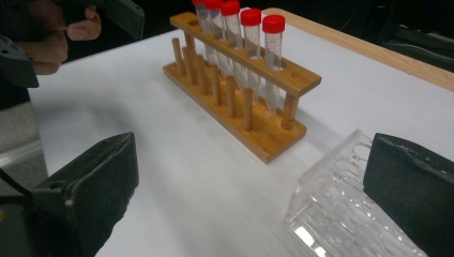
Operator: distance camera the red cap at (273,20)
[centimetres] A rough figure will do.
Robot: ~21 centimetres
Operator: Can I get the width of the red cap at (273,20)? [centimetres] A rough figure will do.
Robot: ~2 centimetres
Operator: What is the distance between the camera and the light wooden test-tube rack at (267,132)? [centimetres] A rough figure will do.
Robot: ~27 centimetres
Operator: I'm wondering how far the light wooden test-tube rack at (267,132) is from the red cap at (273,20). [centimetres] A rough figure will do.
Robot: ~12 centimetres
